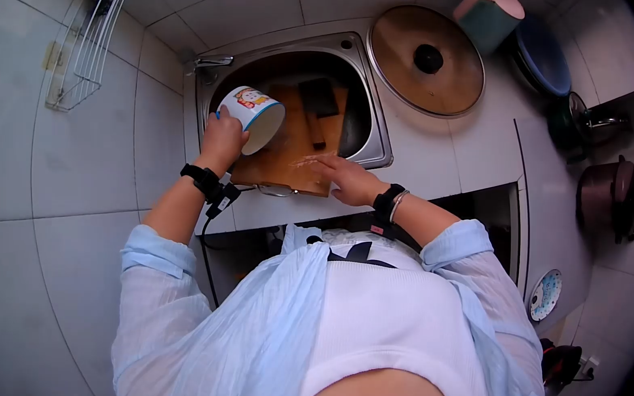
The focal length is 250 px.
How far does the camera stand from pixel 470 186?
1.877 feet

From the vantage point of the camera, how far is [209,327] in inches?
7.42

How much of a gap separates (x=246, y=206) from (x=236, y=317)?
0.427 m

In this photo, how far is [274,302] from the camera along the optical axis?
8.51 inches

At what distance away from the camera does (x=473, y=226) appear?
0.294 m

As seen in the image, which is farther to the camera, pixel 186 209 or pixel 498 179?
pixel 498 179

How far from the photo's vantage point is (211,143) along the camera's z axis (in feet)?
1.268

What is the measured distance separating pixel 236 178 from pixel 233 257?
1.107 feet

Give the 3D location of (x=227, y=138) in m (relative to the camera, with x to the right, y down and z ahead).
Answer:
(-0.150, -0.099, 0.388)

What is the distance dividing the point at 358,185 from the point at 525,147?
57.2cm

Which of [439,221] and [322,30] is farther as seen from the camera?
[322,30]

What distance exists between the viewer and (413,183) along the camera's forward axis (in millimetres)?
582

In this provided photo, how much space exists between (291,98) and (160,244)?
0.545 meters

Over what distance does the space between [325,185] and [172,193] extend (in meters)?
0.327

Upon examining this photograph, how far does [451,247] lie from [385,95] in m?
0.433

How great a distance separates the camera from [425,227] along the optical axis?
13.57 inches

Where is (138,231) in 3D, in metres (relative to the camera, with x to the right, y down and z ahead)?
(-0.241, 0.048, 0.271)

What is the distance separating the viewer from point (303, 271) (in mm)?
245

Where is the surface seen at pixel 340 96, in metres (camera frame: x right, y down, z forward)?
(0.072, -0.286, 0.662)

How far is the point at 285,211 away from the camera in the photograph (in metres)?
0.587
